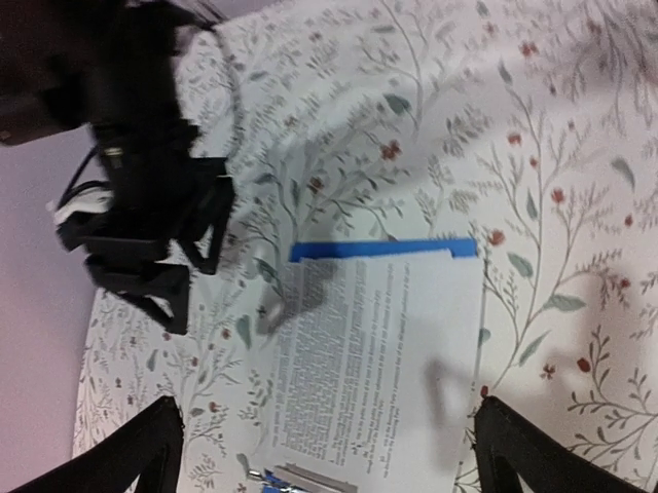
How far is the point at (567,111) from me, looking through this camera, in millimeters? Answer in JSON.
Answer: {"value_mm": 218}
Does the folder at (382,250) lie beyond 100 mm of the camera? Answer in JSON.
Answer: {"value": true}
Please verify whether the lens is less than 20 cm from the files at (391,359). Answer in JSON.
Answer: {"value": false}
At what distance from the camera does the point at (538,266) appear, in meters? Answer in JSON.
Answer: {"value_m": 0.208}
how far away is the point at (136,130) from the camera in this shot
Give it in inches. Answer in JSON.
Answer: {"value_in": 6.1}
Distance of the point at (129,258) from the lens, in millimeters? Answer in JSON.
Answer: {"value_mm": 175}
